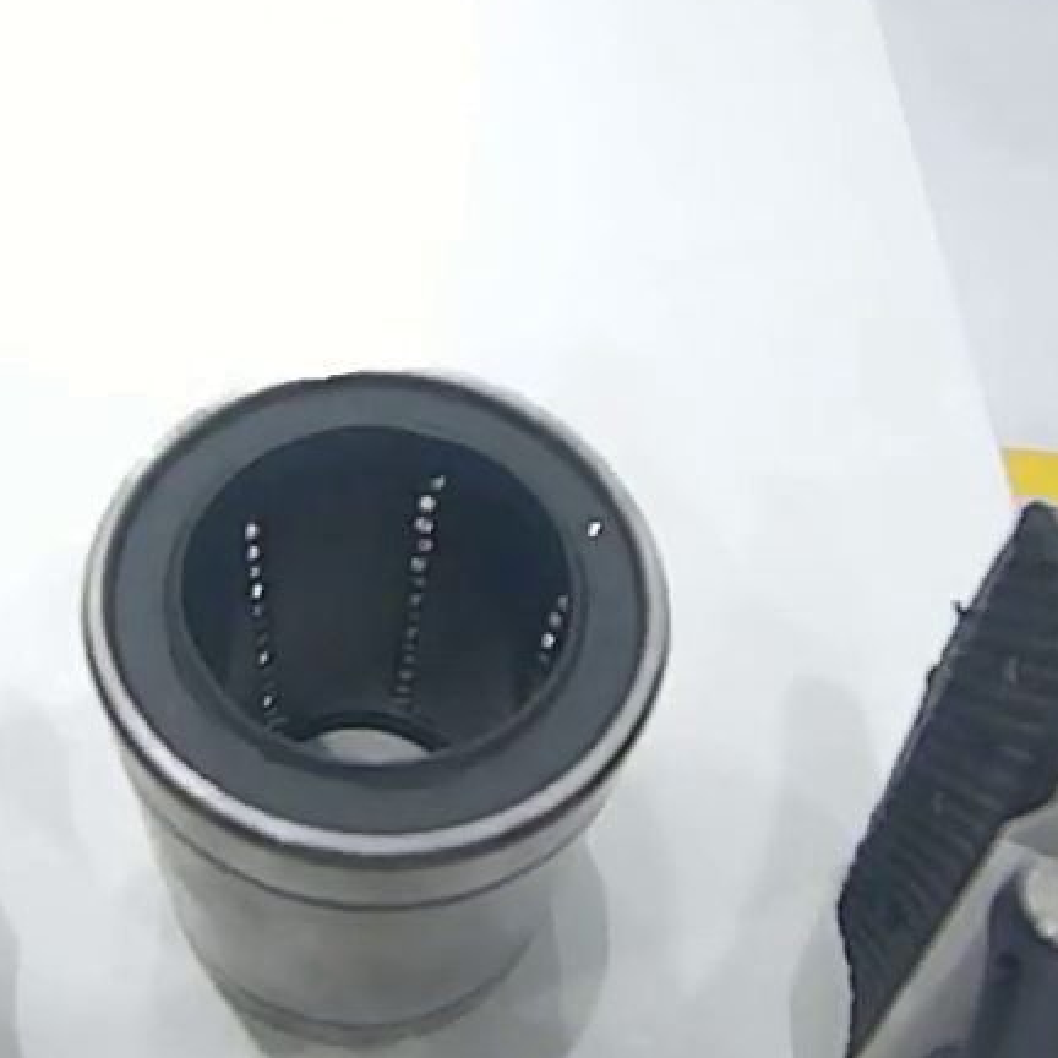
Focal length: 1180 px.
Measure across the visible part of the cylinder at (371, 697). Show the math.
Real size ≈ 4.2 cm
Endpoints: (132, 782), (664, 595)
Size in pixels = √((664 - 132)² + (782 - 595)²) = 564 px
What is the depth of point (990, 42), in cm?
140.7
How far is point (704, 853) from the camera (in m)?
0.162
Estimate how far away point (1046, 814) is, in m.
0.081
